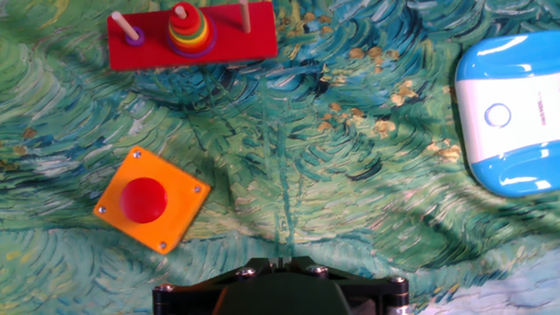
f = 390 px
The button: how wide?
I'd estimate 27 mm.
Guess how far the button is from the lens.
419 mm from the camera.
